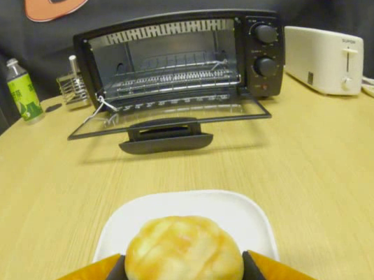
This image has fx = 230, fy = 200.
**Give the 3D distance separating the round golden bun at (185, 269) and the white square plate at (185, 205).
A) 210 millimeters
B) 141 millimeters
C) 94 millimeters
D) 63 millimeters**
C) 94 millimeters

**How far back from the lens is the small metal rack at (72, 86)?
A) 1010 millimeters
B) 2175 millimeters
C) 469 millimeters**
C) 469 millimeters

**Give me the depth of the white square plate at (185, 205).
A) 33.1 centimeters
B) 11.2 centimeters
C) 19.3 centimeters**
C) 19.3 centimeters

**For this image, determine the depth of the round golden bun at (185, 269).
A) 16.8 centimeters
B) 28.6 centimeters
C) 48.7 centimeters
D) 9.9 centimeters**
D) 9.9 centimeters

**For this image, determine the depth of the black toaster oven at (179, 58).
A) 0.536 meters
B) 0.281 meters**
A) 0.536 meters

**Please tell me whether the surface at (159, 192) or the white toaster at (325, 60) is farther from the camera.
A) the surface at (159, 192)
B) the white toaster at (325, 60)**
B) the white toaster at (325, 60)

